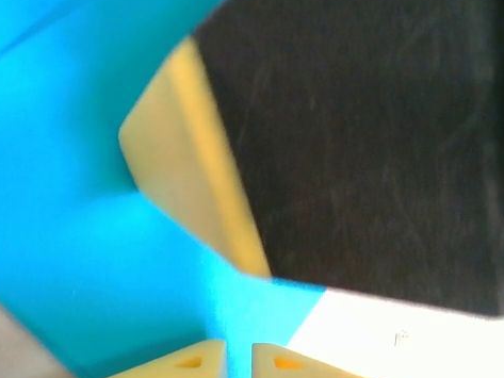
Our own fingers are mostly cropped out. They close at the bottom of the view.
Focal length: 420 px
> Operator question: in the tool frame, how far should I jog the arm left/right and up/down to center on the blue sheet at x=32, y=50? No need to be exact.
left by 0.04 m; up by 0.06 m
